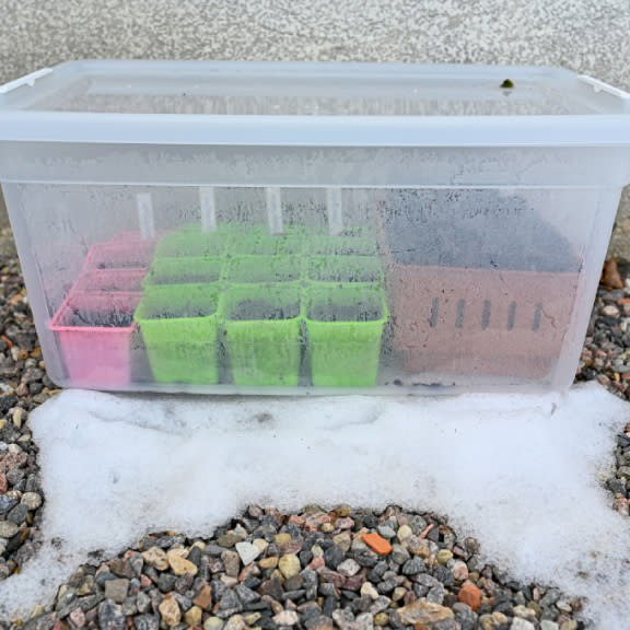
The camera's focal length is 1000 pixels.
Pick the farther one: the plastic pot cell located at (x=264, y=334) or the pebble located at (x=424, y=613).
plastic pot cell
how long the pebble located at (x=424, y=613) in real life
Report lengths in cm. Round it. Just the number.
4
gripper aperture needed for the plastic pot cell located at (x=264, y=334), in cm? Round it. Just the number.
7
How far is the soil-filled tray located at (x=477, y=282) from where the picture was taken, in cm? Round it. Just the number.
90
What's the spatial distance between the plastic pot cell located at (x=264, y=334) and the soil-filled tray located at (x=477, y=282), in cm? Round it. Just the number.
20
How wide does the hand have to open to take the pink seedling tray located at (x=96, y=338), in cm? Round it. Just the number.
7
